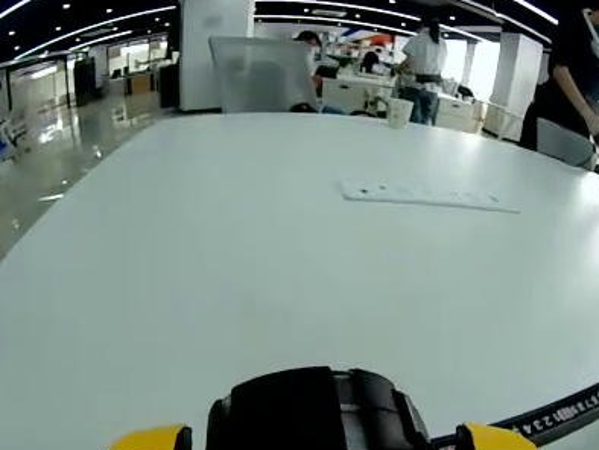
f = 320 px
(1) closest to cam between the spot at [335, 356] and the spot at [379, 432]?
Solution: the spot at [379, 432]
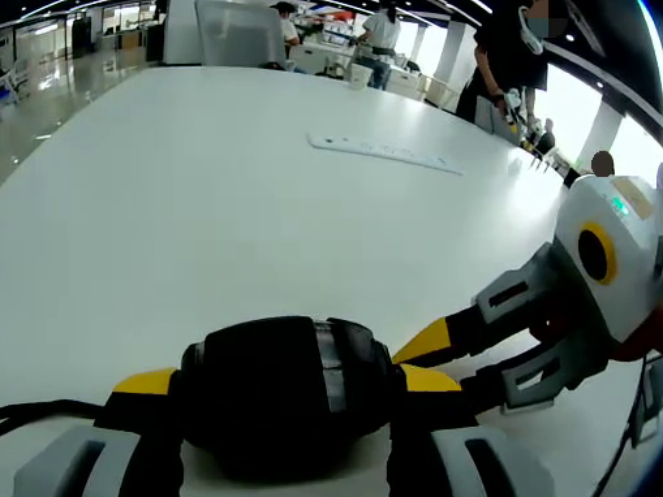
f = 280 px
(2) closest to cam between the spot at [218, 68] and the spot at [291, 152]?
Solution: the spot at [291, 152]
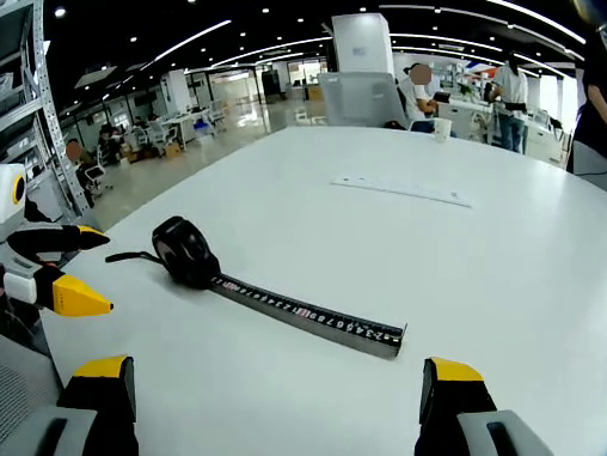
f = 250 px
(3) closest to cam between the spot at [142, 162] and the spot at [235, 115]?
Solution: the spot at [142, 162]
